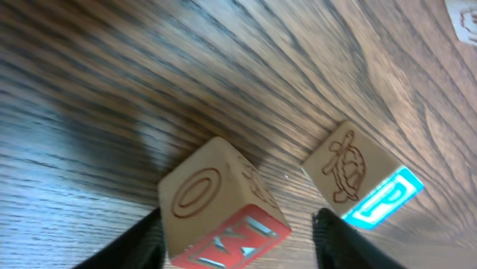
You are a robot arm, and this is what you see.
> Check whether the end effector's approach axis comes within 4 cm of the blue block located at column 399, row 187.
no
